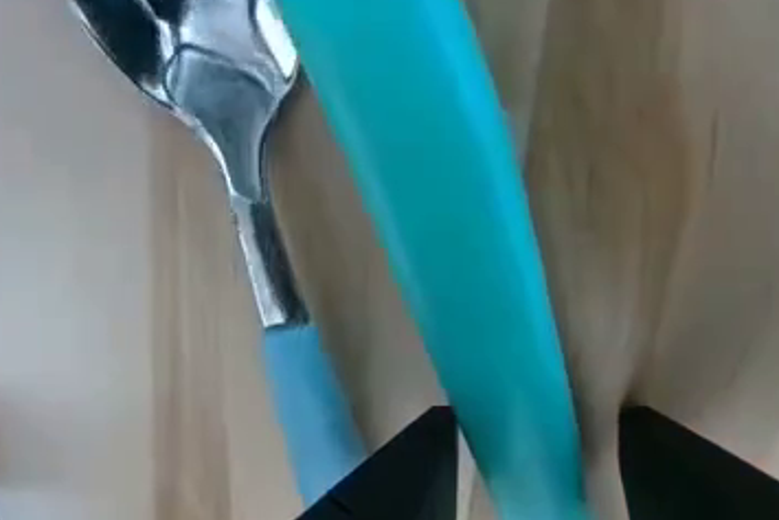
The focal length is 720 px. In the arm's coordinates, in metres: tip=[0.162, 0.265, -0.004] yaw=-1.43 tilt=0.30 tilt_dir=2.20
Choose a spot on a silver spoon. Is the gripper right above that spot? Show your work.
Silver spoon: at (198, 53)
Where the gripper would land: (560, 445)
Gap right in the image ≈ -0.045 m
Gap up in the image ≈ 0.056 m
Image right, in the arm's axes = (cos(yaw), sin(yaw)) = (cos(-1.43), sin(-1.43)) = (0.140, -0.990)
Image up, in the arm's axes = (-sin(yaw), cos(yaw)) = (0.990, 0.140)
Move = gap right * image right + gap up * image up = -0.045 * (0.140, -0.990) + 0.056 * (0.990, 0.140) = (0.049, 0.052) m
New position = tip + move = (0.162, 0.265) + (0.049, 0.052) = (0.211, 0.317) m
Length of the move = sqrt(0.049^2 + 0.052^2) = 0.071 m
Lined up (within 0.02 m)? 0.071 >= 0.02, so no
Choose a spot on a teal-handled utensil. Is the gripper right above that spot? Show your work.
Teal-handled utensil: at (448, 240)
Where the gripper would land: (560, 445)
Gap right in the image ≈ -0.013 m
Gap up in the image ≈ 0.038 m
Image right, in the arm's axes = (cos(yaw), sin(yaw)) = (cos(-1.43), sin(-1.43)) = (0.140, -0.990)
Image up, in the arm's axes = (-sin(yaw), cos(yaw)) = (0.990, 0.140)
Move = gap right * image right + gap up * image up = -0.013 * (0.140, -0.990) + 0.038 * (0.990, 0.140) = (0.036, 0.018) m
New position = tip + move = (0.162, 0.265) + (0.036, 0.018) = (0.198, 0.283) m
Length of the move = sqrt(0.036^2 + 0.018^2) = 0.040 m
Lined up (within 0.02 m)? 0.040 >= 0.02, so no
